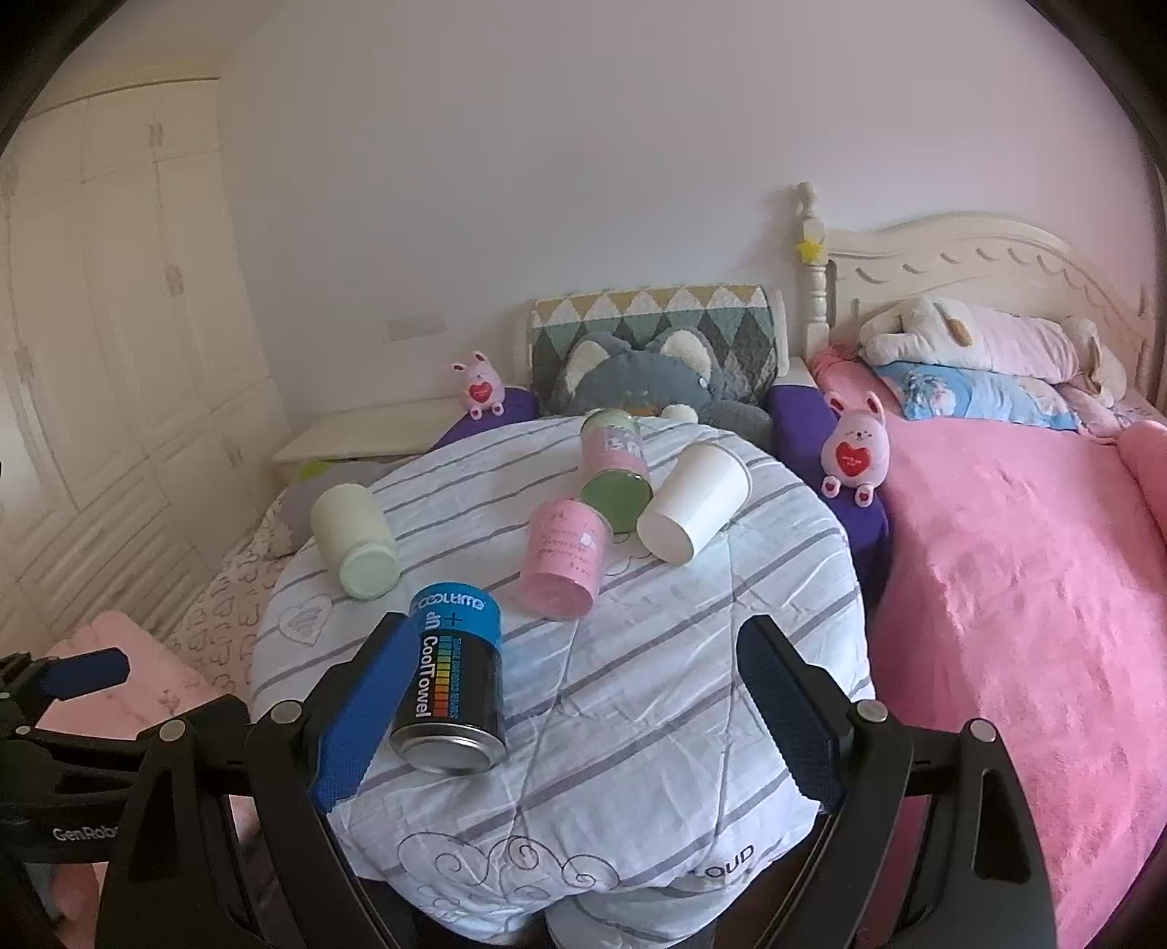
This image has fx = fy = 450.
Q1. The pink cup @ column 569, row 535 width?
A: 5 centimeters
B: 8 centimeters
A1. A

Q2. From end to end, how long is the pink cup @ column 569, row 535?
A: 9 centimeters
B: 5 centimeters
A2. A

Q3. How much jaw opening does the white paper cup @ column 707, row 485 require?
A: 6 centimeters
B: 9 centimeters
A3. A

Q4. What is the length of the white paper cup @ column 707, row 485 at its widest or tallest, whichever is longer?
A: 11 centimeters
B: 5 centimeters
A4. A

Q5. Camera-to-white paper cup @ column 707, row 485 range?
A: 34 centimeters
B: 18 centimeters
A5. A

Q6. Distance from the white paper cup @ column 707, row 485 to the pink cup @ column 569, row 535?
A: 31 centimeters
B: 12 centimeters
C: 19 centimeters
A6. B

